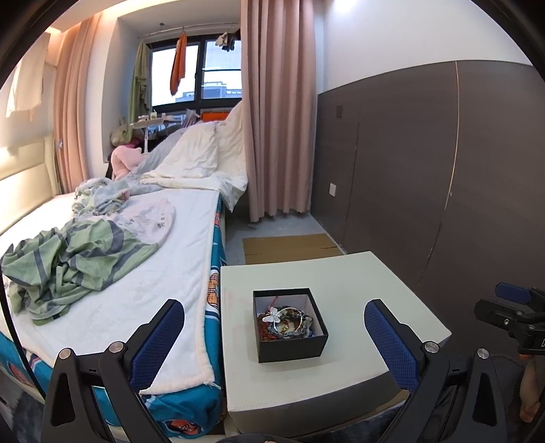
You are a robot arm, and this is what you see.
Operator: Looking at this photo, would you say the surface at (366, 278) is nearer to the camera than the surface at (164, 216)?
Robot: yes
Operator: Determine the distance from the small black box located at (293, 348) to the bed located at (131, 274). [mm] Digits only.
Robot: 441
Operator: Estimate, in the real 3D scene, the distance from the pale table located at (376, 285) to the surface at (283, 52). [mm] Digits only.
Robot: 1875
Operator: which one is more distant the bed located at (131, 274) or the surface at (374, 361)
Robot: bed located at (131, 274)
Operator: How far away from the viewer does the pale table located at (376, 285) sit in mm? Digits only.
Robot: 466
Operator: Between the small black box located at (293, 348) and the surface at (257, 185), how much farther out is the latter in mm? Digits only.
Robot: 1471
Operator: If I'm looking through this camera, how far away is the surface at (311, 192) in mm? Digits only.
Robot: 2073
